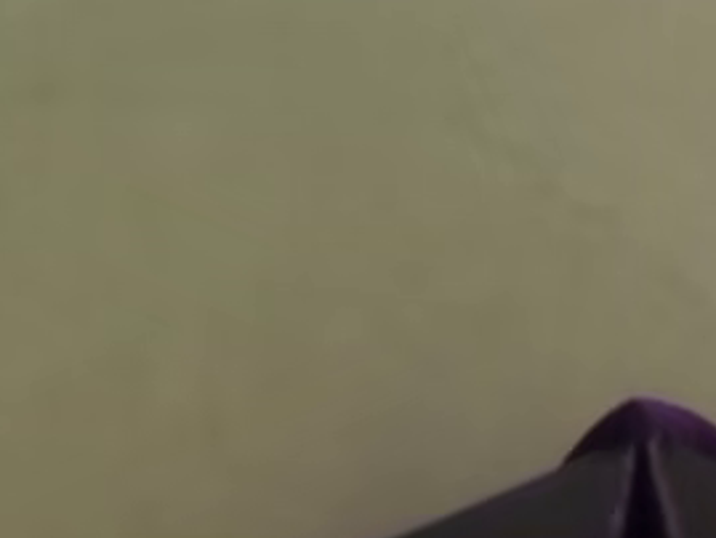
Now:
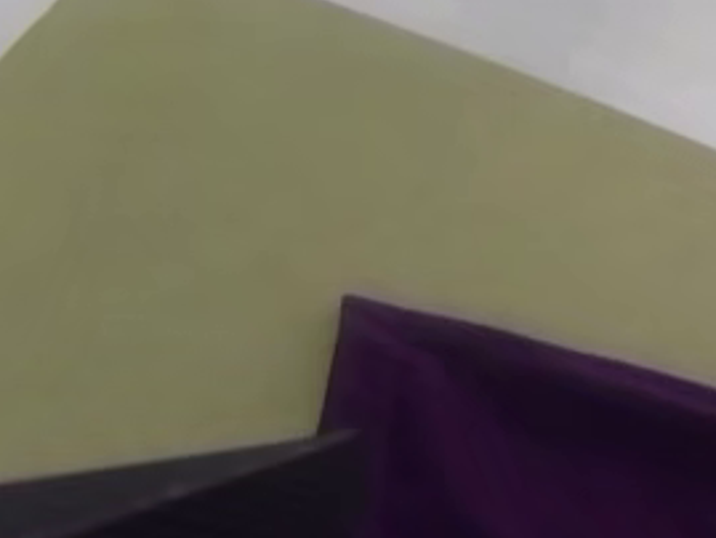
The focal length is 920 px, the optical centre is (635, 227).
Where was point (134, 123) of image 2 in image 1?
out of view
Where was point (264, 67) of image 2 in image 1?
out of view
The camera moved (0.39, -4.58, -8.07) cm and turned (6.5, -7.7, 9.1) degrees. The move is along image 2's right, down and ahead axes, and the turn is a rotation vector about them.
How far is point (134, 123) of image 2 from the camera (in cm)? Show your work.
Same point in image 1: out of view, so can't triangulate
Depth ≈ 33.0 cm
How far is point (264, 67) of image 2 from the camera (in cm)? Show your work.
Same point in image 1: out of view, so can't triangulate
Depth ≈ 37.0 cm
